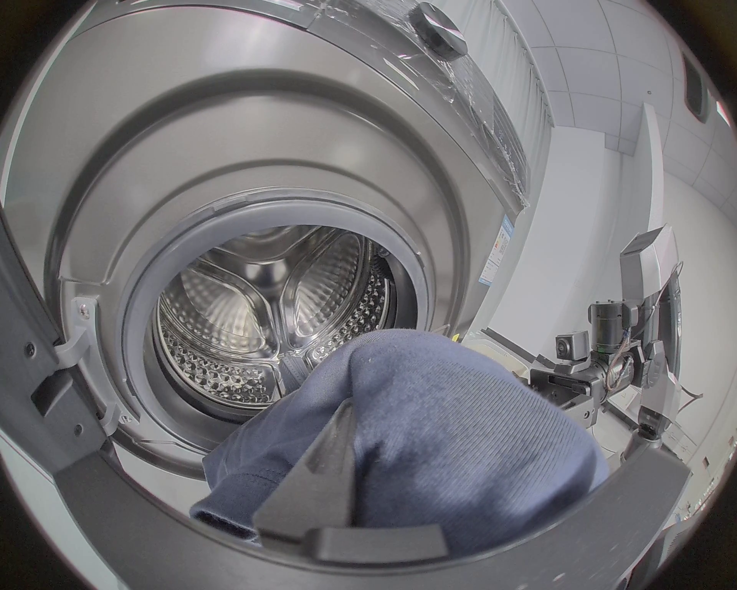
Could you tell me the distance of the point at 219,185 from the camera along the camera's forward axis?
0.087m

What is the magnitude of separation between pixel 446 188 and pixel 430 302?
0.130m

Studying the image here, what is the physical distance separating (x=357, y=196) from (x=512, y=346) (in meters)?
2.519

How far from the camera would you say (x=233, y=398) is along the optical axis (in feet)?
0.809

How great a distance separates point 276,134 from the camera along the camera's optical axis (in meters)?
0.089

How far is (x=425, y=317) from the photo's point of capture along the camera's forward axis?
24.1 centimetres

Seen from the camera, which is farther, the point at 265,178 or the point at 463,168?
the point at 463,168

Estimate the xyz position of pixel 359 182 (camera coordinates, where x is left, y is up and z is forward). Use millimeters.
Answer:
(6, 80, 131)

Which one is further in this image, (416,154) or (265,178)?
(416,154)

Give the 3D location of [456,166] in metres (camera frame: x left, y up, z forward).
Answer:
(-0.082, 0.119, 0.156)

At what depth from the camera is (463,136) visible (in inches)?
5.62

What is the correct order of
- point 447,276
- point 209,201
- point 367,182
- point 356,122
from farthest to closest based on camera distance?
point 447,276
point 367,182
point 356,122
point 209,201

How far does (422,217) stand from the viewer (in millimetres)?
175

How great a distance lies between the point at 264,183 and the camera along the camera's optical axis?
99 millimetres

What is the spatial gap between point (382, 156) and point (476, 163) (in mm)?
114

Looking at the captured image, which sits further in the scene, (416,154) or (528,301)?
(528,301)

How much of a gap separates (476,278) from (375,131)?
0.776 ft

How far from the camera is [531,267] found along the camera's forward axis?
179.0 cm

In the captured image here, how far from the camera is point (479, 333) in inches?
82.28

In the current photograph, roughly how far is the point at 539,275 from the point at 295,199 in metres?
2.491

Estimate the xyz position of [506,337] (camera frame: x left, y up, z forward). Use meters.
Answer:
(-1.596, -0.495, 1.984)

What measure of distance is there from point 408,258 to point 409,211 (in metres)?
0.043

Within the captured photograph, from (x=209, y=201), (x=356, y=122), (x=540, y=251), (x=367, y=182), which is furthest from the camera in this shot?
(x=540, y=251)
